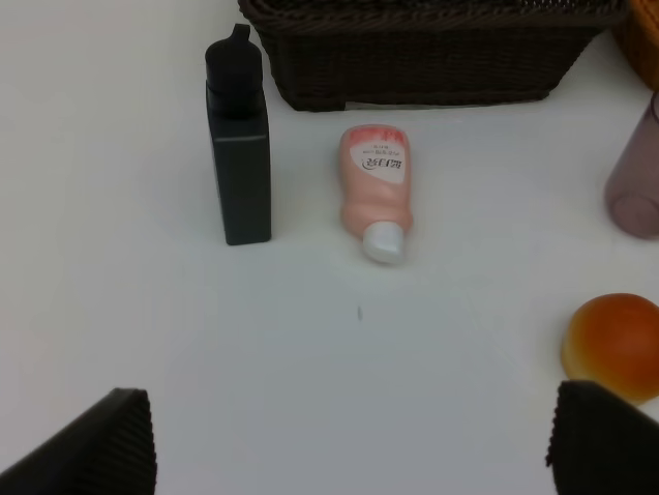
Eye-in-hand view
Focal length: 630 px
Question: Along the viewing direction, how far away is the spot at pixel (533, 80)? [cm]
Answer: 52.6 centimetres

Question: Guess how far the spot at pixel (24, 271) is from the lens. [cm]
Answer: 42.4 centimetres

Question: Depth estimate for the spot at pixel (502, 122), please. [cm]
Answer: 53.9 centimetres

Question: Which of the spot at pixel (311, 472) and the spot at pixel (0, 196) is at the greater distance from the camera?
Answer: the spot at pixel (0, 196)

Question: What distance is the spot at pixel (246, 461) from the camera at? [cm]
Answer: 36.0 centimetres

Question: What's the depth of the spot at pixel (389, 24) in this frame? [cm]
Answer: 44.9 centimetres

